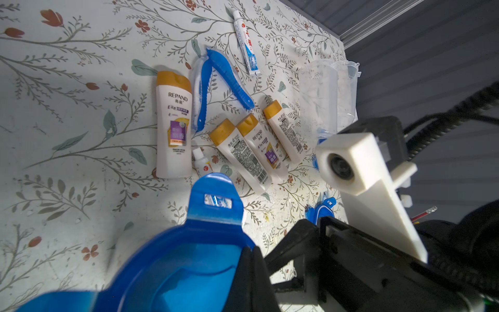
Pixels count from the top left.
how far ahead of the gripper tips is the bottles located at column 248, row 153 along its axis
A) 8.9 centimeters B) 17.2 centimeters
-> B
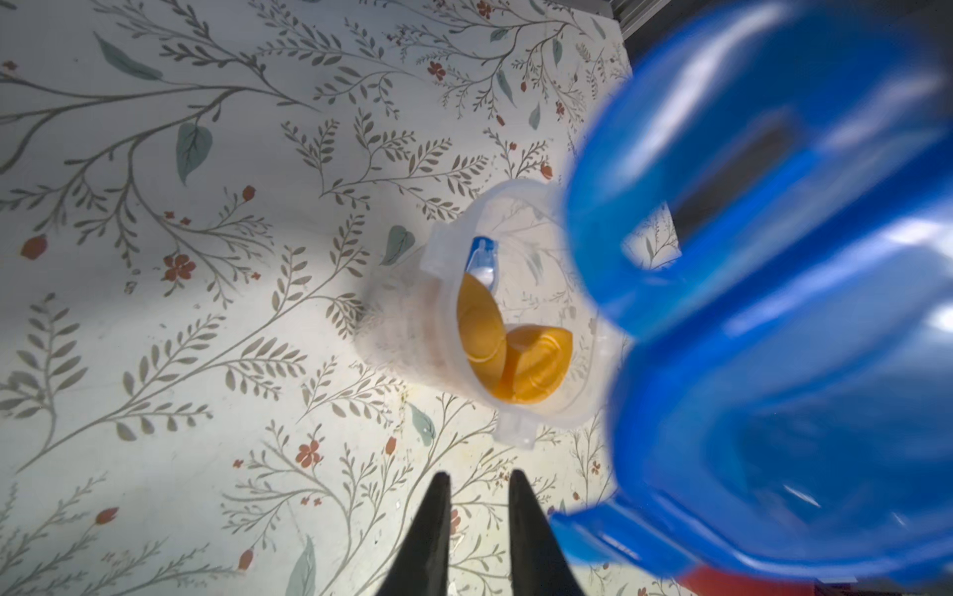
how far ahead of the gripper tips is the flowered table cover located at column 180, row 361 along its axis
A) 5.1 centimeters B) 7.2 centimeters
-> B
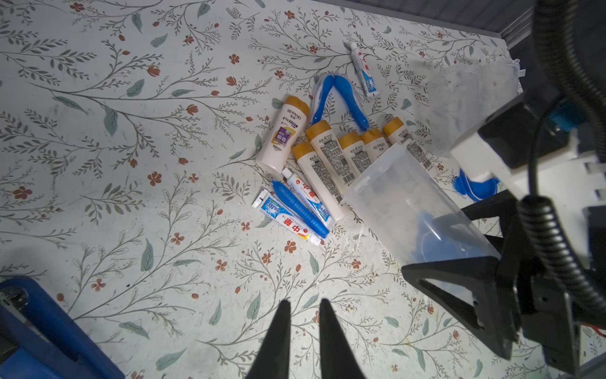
how far ahead of the gripper tips is the folded blue toothbrush along its axis
A) 19.0 centimeters B) 8.6 centimeters C) 5.8 centimeters D) 12.8 centimeters
-> A
